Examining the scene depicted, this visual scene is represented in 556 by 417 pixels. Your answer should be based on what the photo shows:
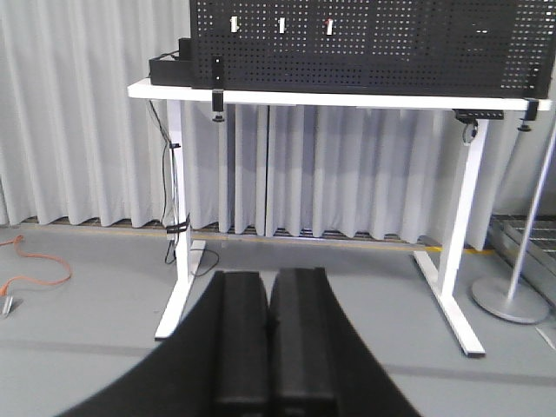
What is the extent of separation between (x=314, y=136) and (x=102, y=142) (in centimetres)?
99.6

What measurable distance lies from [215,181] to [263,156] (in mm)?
277

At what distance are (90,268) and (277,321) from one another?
190.7 centimetres

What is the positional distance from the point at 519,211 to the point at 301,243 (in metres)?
1.127

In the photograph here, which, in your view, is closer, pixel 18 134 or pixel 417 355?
pixel 417 355

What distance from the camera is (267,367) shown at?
0.085 metres

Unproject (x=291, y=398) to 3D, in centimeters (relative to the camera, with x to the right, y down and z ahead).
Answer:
(0.4, 3.7, 7.6)

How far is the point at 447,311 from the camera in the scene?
1.612 m

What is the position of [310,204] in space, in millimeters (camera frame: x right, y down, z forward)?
(208, 68, 2086)

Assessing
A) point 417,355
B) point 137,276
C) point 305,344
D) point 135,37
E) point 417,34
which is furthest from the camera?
point 135,37

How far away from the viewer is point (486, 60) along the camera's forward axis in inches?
45.54

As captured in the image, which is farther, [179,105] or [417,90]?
[179,105]

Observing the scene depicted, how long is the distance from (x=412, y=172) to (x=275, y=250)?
28.96 inches

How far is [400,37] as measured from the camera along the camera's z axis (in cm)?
114.4

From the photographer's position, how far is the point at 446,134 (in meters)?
1.952

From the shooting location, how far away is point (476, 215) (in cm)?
204.6

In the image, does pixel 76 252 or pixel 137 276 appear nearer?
pixel 137 276

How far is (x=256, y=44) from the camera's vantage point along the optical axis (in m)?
1.154

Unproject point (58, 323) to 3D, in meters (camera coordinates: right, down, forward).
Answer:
(-0.722, 0.458, 1.490)

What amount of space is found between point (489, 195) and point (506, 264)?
0.325m

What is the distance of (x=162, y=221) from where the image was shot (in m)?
2.152

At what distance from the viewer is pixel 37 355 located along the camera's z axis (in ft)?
4.422

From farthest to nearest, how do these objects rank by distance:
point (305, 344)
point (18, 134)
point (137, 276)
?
1. point (18, 134)
2. point (137, 276)
3. point (305, 344)
